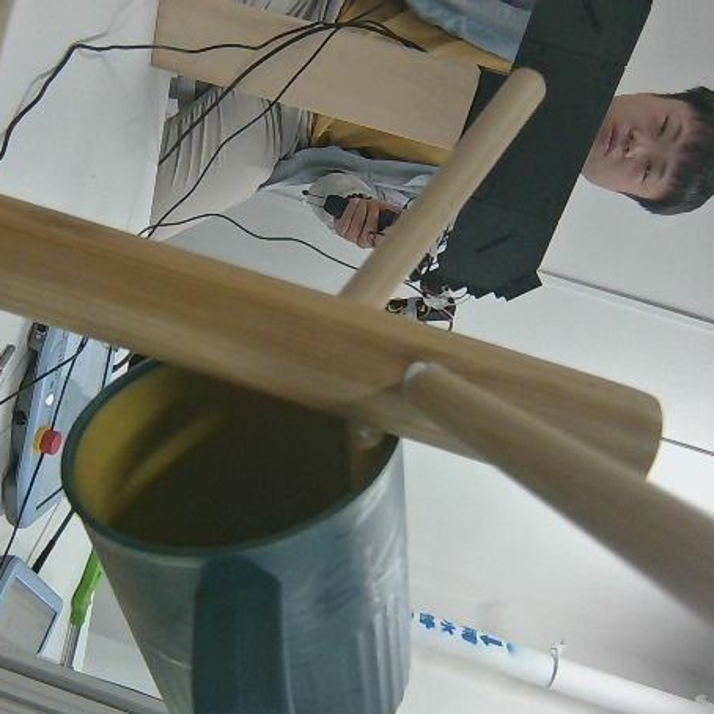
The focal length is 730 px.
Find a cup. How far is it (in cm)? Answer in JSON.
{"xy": [257, 562], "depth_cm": 12.6}
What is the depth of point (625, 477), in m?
0.09
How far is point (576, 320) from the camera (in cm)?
229.8
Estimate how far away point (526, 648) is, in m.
2.55
